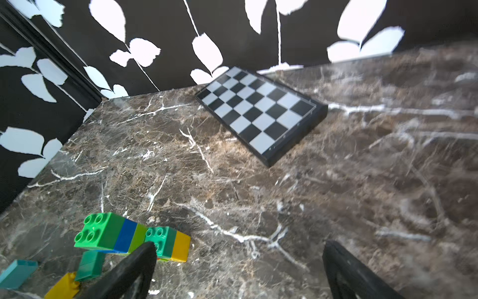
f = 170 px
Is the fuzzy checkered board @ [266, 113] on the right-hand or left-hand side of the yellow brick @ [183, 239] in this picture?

right

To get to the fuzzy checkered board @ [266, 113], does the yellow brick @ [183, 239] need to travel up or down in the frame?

up

